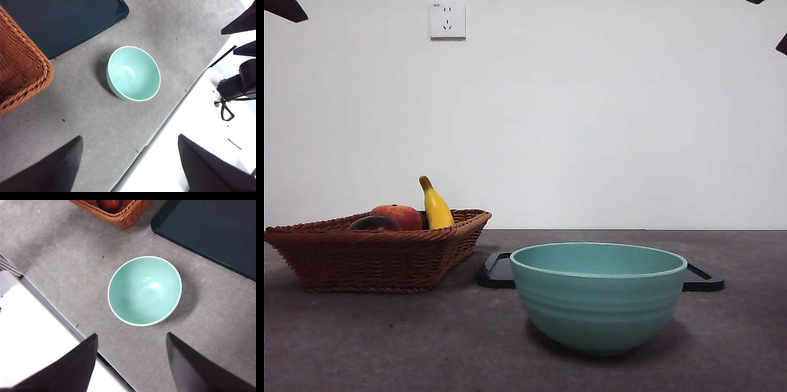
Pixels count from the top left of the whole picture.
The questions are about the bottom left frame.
How much lateral travel brings the tool tip in line with the bowl at x=145, y=290?
a) left by 2.5 cm b) right by 2.5 cm
b
Compute the distance along the gripper's forward axis from the finger tips to the bowl at x=145, y=290.
a) 21.3 cm b) 30.4 cm
a
